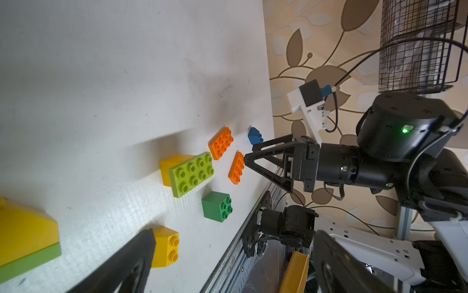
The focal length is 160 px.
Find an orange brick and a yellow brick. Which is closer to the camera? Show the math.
Orange brick: pixel (238, 165), depth ≈ 36.5 cm
Yellow brick: pixel (166, 236), depth ≈ 18.9 cm
Depths: 18.9 < 36.5
Closer to the camera: yellow brick
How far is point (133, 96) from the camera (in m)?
0.180
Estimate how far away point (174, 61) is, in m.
0.226
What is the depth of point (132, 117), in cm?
18.0
